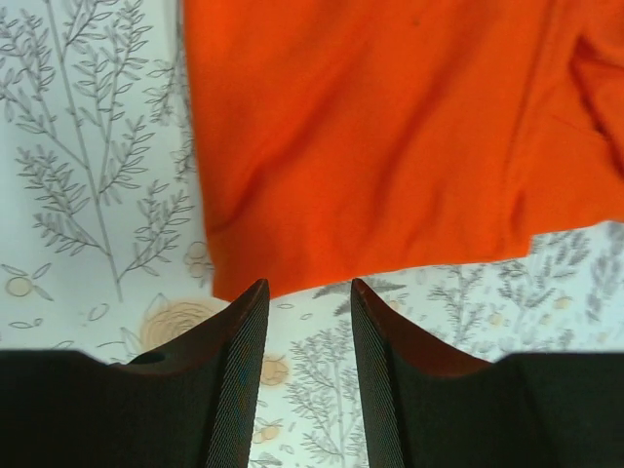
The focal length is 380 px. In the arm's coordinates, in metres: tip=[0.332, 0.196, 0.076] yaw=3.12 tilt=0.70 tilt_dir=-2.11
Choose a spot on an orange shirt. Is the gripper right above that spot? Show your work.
Orange shirt: pixel (377, 136)
Spot straight below the gripper: (275, 254)
Gap right in the picture ≈ 0.056 m
Gap up in the picture ≈ 0.056 m
Picture right, in the arm's axes = (cos(yaw), sin(yaw)) = (cos(3.12), sin(3.12)) = (-1.000, 0.022)
Picture up, in the arm's axes = (-sin(yaw), cos(yaw)) = (-0.022, -1.000)
Move = gap right · picture right + gap up · picture up = 0.056 · (-1.000, 0.022) + 0.056 · (-0.022, -1.000) = (-0.057, -0.055) m
Target = tip + move = (0.332, 0.196) + (-0.057, -0.055) = (0.275, 0.141) m
Distance to move = √((-0.057)² + (-0.055)²) = 0.079 m
Lined up (within 0.02 m)? 0.079 ≥ 0.02, so no
